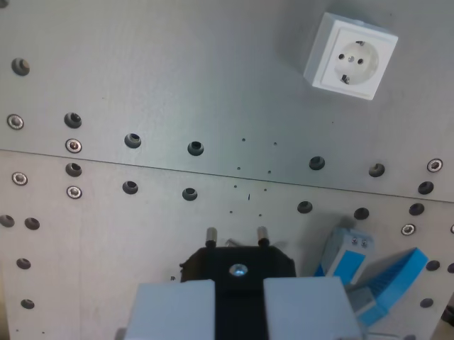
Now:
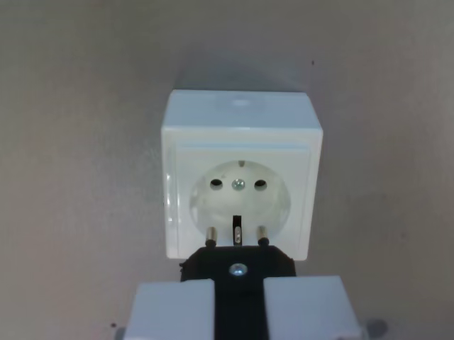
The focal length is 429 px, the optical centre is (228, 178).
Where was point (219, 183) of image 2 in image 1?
[342, 56]
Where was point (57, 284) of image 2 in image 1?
[225, 107]
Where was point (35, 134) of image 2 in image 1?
[251, 20]
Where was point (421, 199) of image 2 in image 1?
[420, 97]
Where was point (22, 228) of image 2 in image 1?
[222, 70]
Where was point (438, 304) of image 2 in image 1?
[413, 162]
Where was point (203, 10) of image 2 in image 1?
out of view
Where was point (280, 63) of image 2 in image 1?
[376, 11]
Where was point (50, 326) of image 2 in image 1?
[210, 133]
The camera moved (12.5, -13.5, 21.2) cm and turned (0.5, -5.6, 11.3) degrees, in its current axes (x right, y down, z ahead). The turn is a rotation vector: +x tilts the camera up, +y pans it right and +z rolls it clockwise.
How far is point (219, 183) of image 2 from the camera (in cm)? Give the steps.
Same point in image 1: (342, 56)
Lens distortion: small
With the camera's turn undone = (342, 56) rotated by (-0.5, 5.6, -11.3) degrees = (361, 32)
Disparity in y = 32 - 183 = -151 px
Pixels from centre = 32 - 178 = -146 px
Depth = (focal length * move down - pixels from centre * move ahead) / disparity = (429 * (-13.5) - (-146) * 21.2) / (-151) = (-5791.5 - (-3095.2)) / (-151) = -2696.3 / (-151) = 17.9 cm
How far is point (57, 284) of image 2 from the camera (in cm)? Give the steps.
Same point in image 1: (225, 107)
Lens distortion: small
With the camera's turn undone = (225, 107) rotated by (-0.5, 5.6, -11.3) degrees = (253, 108)
Disparity in x = 253 - 57 = 196 px
Pixels from centre = 253 - 228 = 25 px
Depth = (focal length * move right - pixels from centre * move ahead) / disparity = (429 * 12.5 - 25 * 21.2) / 196 = (5362.5 - 530) / 196 = 4832.5 / 196 = 24.7 cm
